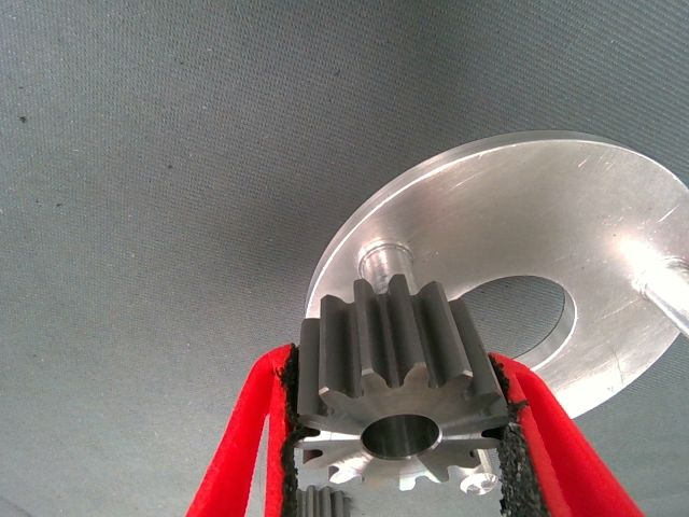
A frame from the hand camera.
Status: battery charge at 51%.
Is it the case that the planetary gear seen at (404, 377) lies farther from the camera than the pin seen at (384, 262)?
No
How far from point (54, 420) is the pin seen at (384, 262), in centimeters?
14.7 centimeters
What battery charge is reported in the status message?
51%
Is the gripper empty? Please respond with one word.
No
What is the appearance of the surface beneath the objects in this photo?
The surface is plain grey with a fine texture.
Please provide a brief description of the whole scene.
A gripper with red fingers and dark, rough-looking pads holds a grey metal gear with a round hole through its centre. Beneath it, a shiny silver plate with a large central opening and cylindrical pegs rests on a grey surface. Part of another toothed item is visible at the bottom edge.
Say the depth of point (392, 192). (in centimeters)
11.2 centimeters
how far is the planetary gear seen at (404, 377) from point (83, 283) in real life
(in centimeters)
10.7 centimeters
